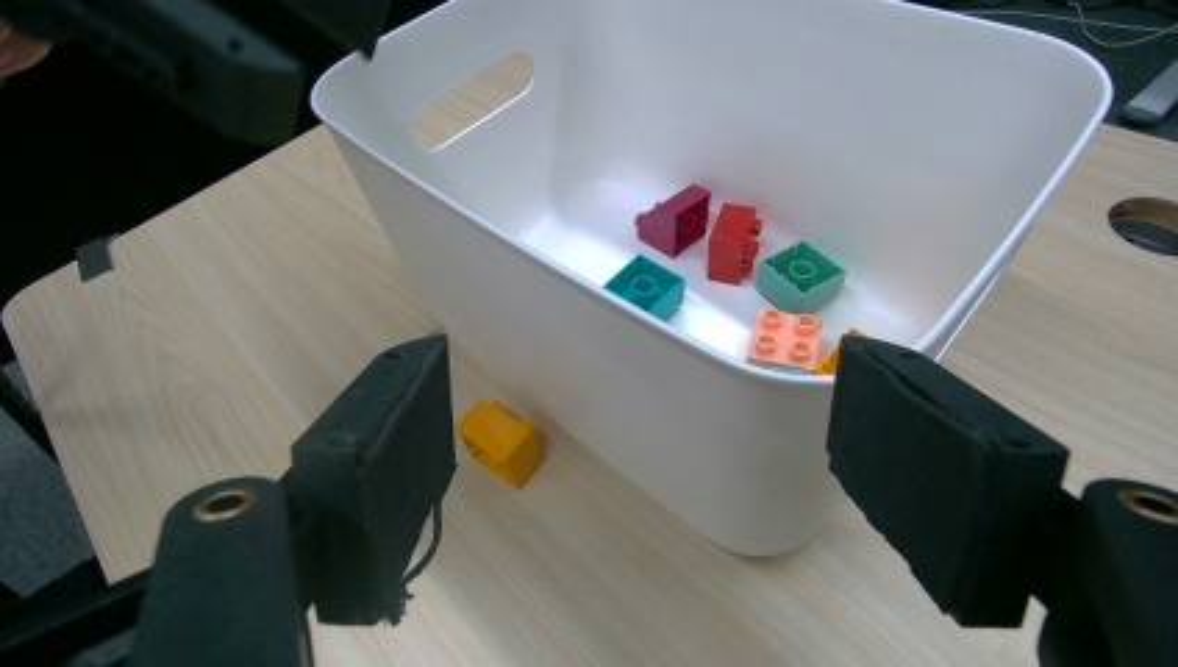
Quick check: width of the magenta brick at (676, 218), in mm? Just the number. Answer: 42
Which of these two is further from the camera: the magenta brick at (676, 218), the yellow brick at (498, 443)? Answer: magenta brick
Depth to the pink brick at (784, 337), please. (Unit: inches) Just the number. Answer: 11.5
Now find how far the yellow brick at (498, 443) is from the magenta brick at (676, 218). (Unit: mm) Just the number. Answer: 159
